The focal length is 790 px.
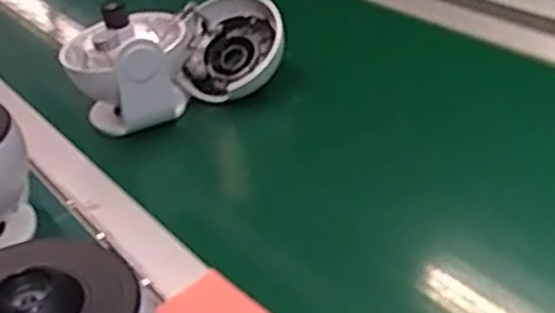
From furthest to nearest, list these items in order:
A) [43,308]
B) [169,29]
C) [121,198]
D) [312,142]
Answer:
1. [312,142]
2. [169,29]
3. [121,198]
4. [43,308]

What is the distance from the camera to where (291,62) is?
0.774m

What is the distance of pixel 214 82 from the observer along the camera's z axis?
776 millimetres

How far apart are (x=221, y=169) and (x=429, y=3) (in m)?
0.318

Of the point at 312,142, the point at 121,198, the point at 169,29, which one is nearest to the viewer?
the point at 121,198

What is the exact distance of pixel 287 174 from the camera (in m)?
0.808

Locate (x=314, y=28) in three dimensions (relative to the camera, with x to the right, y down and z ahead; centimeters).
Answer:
(3.7, -12.8, 79.3)

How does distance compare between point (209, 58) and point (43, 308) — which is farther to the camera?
point (209, 58)

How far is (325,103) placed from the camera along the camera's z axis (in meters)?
0.782

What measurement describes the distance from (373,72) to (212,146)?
173 mm

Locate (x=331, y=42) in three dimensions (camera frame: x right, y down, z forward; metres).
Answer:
(0.054, -0.113, 0.784)

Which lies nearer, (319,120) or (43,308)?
(43,308)

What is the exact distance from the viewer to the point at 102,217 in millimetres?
634

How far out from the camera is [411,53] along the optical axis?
75.8 centimetres

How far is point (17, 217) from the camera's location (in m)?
0.619

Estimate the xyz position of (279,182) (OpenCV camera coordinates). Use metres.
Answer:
(0.002, 0.027, 0.812)

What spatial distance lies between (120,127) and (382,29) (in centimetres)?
27.1

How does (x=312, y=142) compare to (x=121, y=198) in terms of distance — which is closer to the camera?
(x=121, y=198)

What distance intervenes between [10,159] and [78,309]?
227mm

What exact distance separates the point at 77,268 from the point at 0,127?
0.218 m

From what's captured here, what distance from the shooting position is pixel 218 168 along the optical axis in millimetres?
788

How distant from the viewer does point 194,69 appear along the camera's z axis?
0.783 metres

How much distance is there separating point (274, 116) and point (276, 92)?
0.081ft
